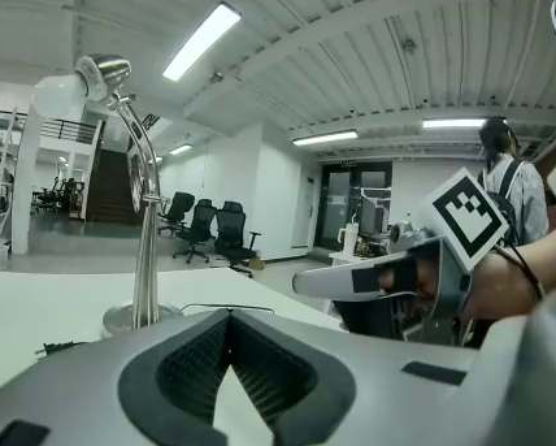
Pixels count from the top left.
Q1. In this picture, how far from the camera is the lamp @ (144, 256)?
A1. 0.8 feet.

Q2. In this picture, how far from the camera is point (230, 177)?
A2. 12.8 feet.

Q3. In this picture, how far from the camera is point (383, 180)?
A3. 15.2 feet.

Q4. In this picture, how far from the camera is point (81, 217)?
A4. 10.1 feet.

